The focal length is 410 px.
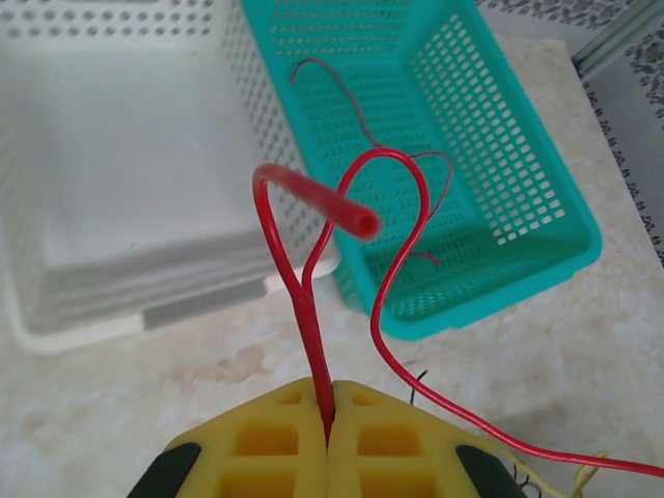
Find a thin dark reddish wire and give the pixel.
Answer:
(354, 102)

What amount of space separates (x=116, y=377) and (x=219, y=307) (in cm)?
10.8

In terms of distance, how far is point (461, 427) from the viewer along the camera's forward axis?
38.2cm

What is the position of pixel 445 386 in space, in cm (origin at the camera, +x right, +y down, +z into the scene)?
(11.5, 12.8, 38.9)

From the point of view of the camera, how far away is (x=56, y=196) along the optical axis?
1.070 ft

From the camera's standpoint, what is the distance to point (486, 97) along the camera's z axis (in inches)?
17.15

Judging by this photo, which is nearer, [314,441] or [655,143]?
[314,441]

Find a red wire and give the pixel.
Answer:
[302,294]

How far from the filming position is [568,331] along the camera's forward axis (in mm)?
464

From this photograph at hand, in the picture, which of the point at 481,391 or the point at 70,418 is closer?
the point at 70,418

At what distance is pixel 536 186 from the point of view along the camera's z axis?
409mm

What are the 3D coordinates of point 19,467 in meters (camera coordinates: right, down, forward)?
(-0.202, 0.142, 0.267)

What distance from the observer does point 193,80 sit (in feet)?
1.326

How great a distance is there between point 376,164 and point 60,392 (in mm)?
351

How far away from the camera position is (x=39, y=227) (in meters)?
0.310

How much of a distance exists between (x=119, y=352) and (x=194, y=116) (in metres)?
0.225

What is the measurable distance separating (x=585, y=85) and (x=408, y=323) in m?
0.683

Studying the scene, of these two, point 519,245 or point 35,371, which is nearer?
point 35,371

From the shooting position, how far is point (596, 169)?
1.924 feet
